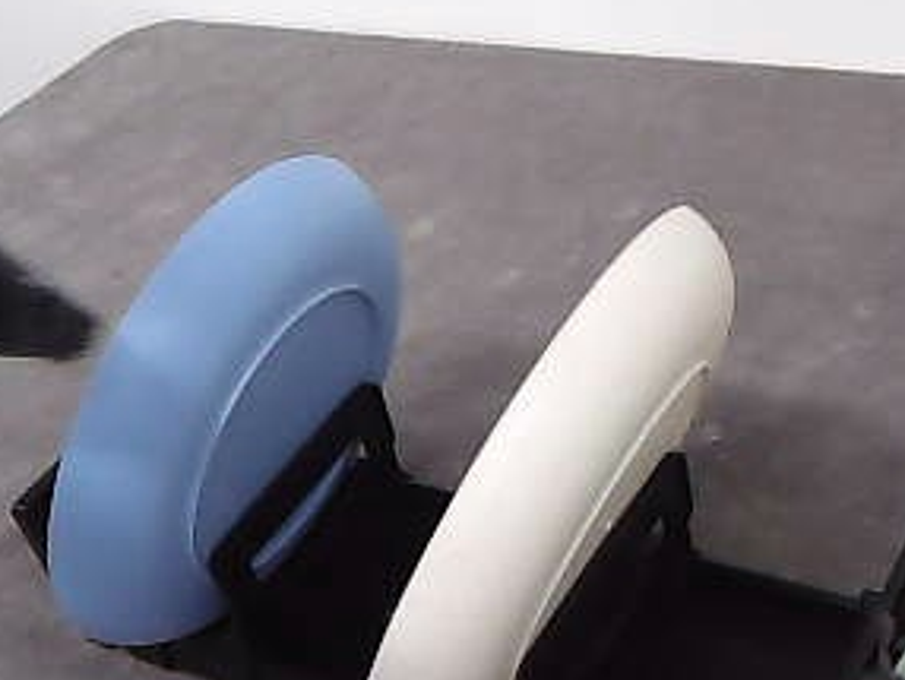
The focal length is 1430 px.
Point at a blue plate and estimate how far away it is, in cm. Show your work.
Pixel: (267, 314)
Opposite edges: (70, 615), (364, 183)
Size in pixels = √((364 - 70)² + (615 - 183)²) = 523 px
Real size ≈ 18.3 cm
Distance = focal length · real size / size in pixels = 1430 · 18.3 / 523 = 50.0 cm
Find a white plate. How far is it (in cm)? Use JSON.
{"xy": [605, 403], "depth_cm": 35.6}
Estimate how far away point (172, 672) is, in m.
0.577
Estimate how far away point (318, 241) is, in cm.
49.0
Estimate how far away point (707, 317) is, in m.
0.394
